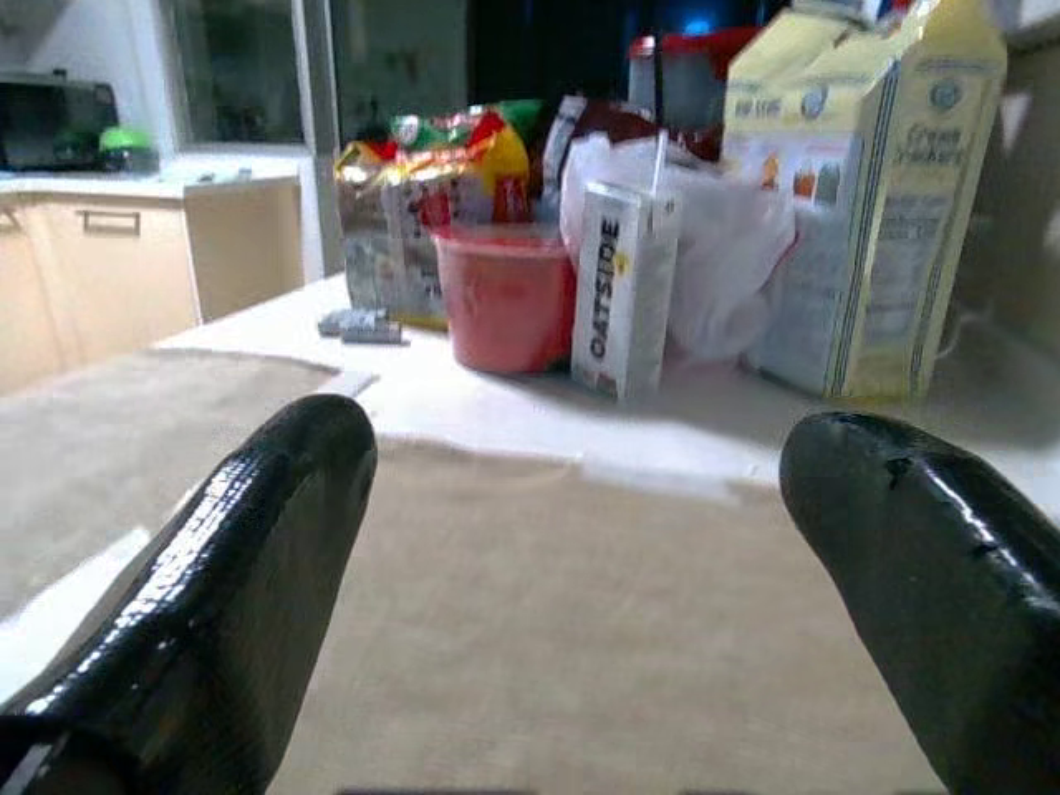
**Give the depth of the red cup relative to the camera.
(a) 244mm (b) 404mm**
b

**Give the depth of the Oatside carton at (620, 289) relative to the camera.
(a) 163mm (b) 243mm (c) 110mm (d) 362mm**
d

**Give the depth of the white plastic bag relative to the camera.
(a) 365mm (b) 796mm**
a

**Give the depth of the large yellow carton at (862, 197) relative to the camera.
(a) 176mm (b) 676mm (c) 345mm**
c

**I need the actual distance from the large yellow carton at (862, 197) to the white plastic bag, not the on-screen one.
(a) 51mm (b) 75mm**
b

**how long is the Oatside carton at (620, 289) actually, not in the image
(a) 58mm (b) 117mm**
b

